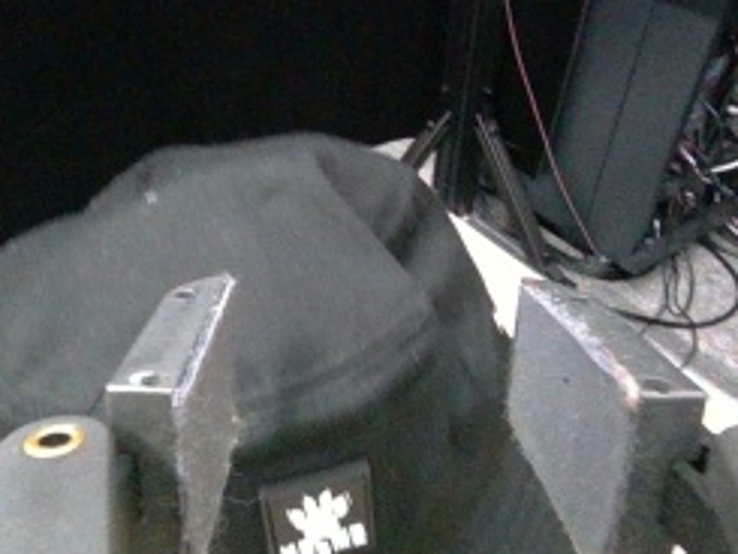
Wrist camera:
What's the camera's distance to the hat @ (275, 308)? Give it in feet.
0.6 ft
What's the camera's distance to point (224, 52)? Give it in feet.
3.9 ft
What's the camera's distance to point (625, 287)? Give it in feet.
5.1 ft
